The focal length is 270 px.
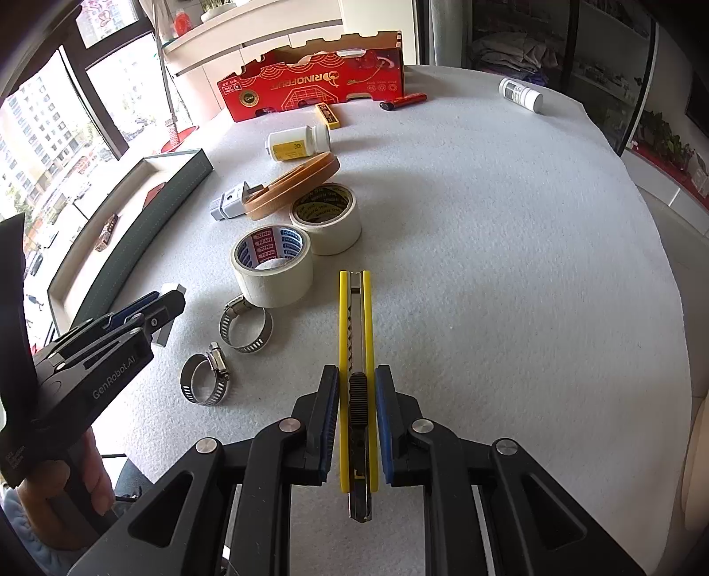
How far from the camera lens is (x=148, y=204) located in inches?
8.66

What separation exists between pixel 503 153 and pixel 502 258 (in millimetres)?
153

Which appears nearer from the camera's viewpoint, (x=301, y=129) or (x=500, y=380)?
(x=500, y=380)

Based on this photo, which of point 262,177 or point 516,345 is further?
point 262,177

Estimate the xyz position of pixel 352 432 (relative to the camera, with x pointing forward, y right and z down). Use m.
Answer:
(0.105, -0.002, 0.054)

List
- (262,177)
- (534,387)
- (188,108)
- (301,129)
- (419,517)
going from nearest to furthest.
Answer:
(419,517), (534,387), (301,129), (262,177), (188,108)

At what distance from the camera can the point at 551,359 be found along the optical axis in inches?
5.51

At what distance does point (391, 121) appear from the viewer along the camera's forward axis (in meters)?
0.283

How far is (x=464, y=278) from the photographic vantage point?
0.570ft

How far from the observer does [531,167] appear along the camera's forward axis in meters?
0.222

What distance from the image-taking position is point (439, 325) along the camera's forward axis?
0.162m

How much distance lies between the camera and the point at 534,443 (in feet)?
0.391

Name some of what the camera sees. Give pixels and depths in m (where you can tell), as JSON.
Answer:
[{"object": "yellow utility knife", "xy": [354, 336], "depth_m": 0.127}, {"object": "white block", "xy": [165, 328]}]

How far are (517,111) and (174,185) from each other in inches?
19.11

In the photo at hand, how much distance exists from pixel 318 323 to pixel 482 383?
0.352 feet

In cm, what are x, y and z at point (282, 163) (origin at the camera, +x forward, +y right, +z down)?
(26.5, -8.3, -15.4)

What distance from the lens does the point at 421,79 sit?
363mm

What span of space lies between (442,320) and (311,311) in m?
0.084
